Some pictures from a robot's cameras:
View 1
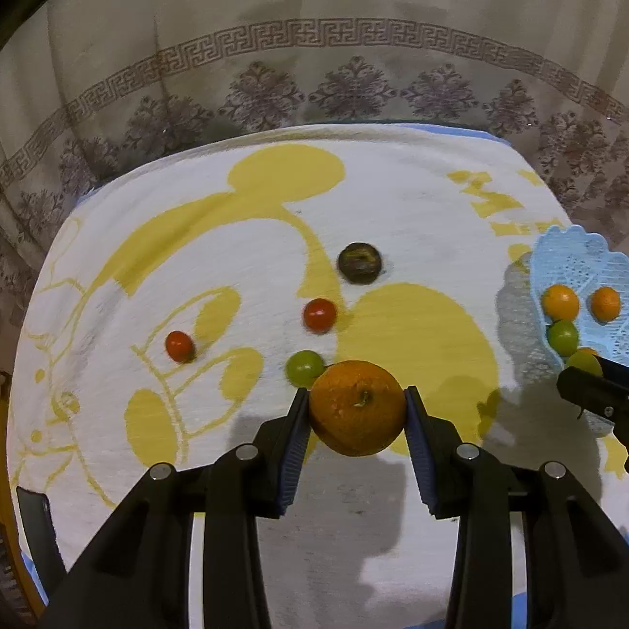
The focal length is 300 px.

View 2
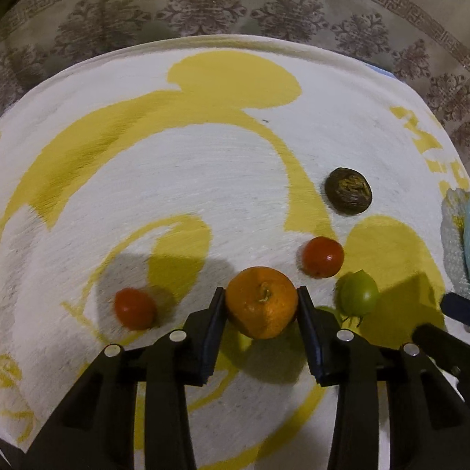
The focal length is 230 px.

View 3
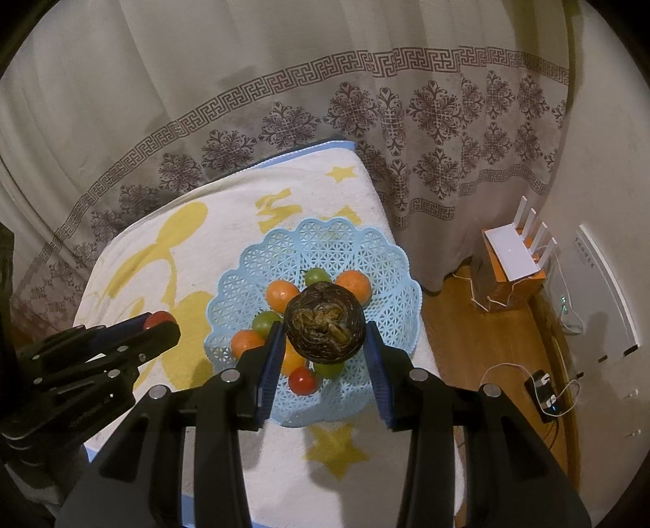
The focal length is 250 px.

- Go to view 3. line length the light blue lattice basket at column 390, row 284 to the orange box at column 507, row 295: 30.1 in
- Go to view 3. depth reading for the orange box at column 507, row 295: 28.0 in
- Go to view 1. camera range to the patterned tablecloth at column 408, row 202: 12.4 in
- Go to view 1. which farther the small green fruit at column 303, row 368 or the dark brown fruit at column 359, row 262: the dark brown fruit
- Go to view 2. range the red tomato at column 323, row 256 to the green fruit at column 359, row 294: 1.4 in
